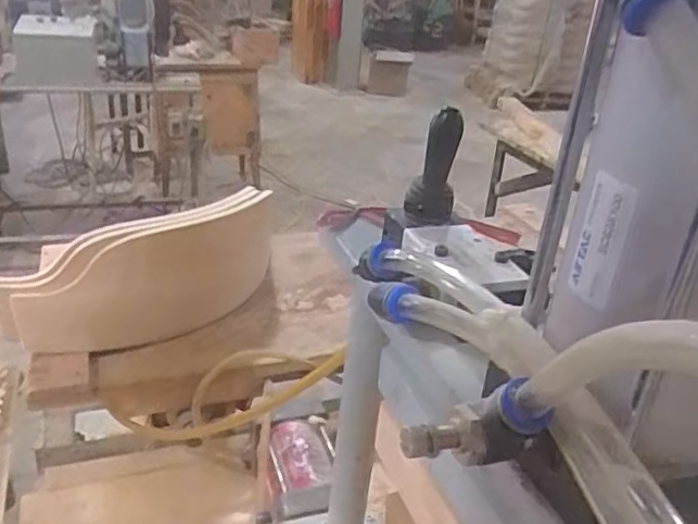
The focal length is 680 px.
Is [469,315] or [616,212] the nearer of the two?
[616,212]

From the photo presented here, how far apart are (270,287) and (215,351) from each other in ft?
0.737

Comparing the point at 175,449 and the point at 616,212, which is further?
the point at 175,449

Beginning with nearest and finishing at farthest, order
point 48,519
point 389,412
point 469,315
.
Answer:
point 469,315 < point 389,412 < point 48,519

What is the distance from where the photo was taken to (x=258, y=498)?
86.2 centimetres

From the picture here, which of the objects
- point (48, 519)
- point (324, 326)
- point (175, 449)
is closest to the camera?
point (48, 519)

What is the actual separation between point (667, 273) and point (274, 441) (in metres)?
0.699

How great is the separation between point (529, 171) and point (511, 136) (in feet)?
1.030

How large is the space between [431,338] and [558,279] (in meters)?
0.103

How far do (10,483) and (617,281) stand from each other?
2052 millimetres

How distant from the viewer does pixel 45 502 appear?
84.1 centimetres

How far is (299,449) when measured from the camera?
31.95 inches

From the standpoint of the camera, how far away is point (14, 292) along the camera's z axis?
85.1cm

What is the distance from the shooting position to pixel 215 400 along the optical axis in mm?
945

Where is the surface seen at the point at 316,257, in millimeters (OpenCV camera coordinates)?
(-58, -9, 1212)

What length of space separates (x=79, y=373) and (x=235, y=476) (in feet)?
0.791

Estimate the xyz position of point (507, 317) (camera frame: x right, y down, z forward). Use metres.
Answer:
(0.057, 0.020, 0.249)

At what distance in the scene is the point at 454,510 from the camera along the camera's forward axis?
352 mm

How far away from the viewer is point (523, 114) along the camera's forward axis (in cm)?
227.9

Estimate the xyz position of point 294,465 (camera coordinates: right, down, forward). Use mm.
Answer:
(-63, 235, 788)

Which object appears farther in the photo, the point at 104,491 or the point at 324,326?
the point at 324,326

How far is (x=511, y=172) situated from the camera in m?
2.296

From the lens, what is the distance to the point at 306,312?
104.7 centimetres
